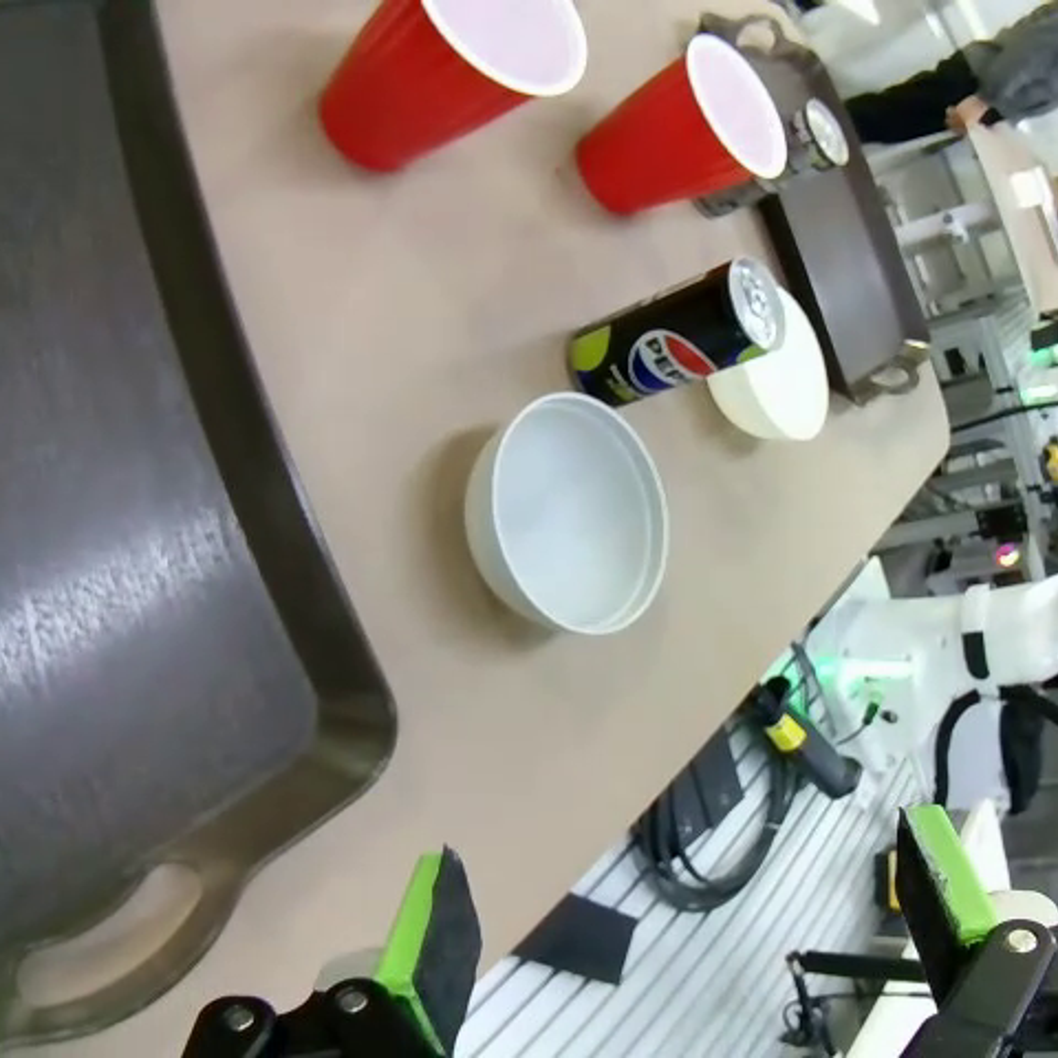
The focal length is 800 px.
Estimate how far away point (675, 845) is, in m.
0.70
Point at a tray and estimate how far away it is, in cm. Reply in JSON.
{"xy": [166, 695], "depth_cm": 26.1}
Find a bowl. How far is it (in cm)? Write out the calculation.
Position in the image: (567, 508)
Edge pixels: (566, 393), (566, 629)
Size in pixels = 629 - 393 = 236 px
Actual size: about 12.0 cm
Depth = focal length * actual size / size in pixels = 800 * 12.0 / 236 = 40.7 cm
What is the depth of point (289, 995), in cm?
28.1
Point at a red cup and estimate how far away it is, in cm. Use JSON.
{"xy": [699, 131], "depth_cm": 41.2}
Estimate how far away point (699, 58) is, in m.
0.40
